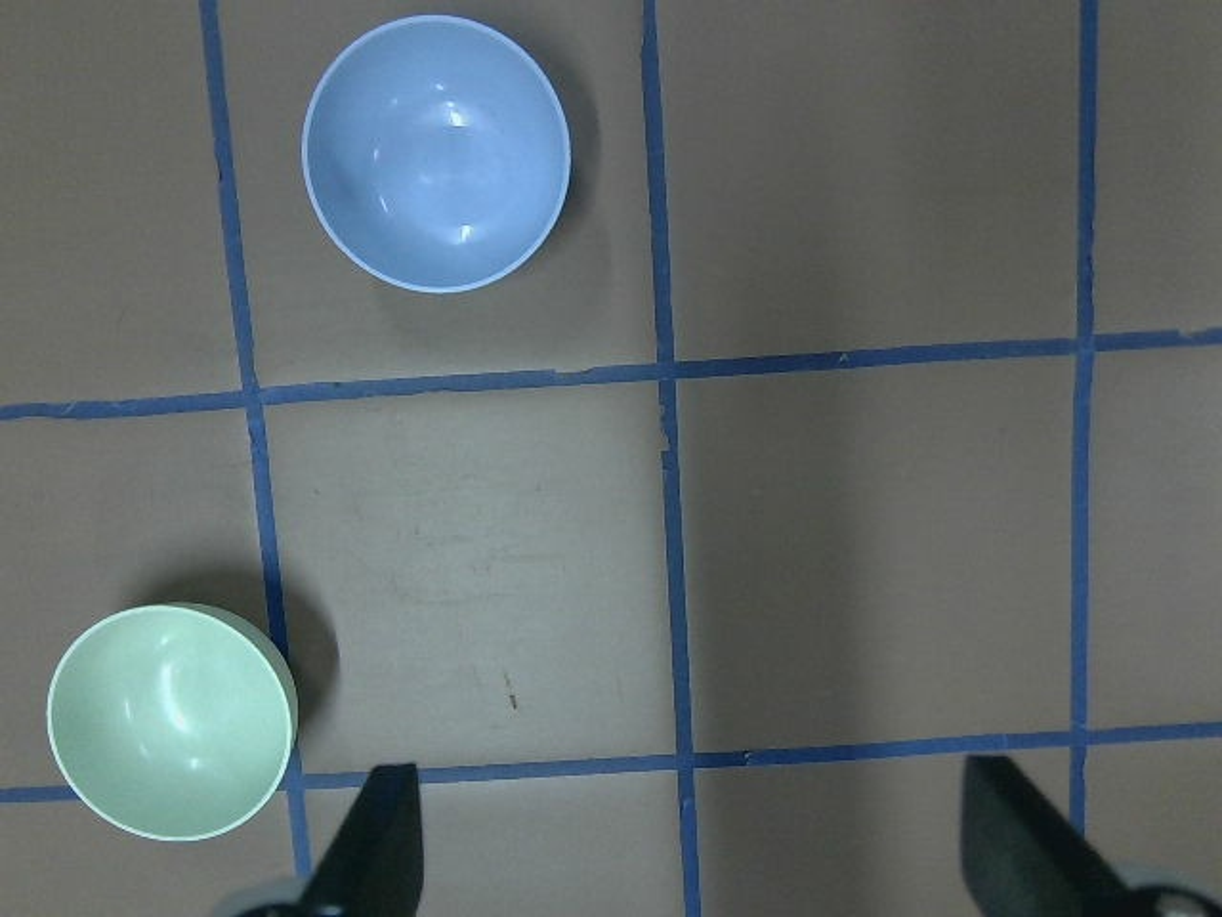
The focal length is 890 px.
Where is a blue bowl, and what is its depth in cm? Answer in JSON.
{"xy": [434, 153], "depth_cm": 48.6}
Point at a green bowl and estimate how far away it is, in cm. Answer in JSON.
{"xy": [168, 723], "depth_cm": 53.2}
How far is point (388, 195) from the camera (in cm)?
48.8
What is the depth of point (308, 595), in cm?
53.4
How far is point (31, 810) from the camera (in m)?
0.554
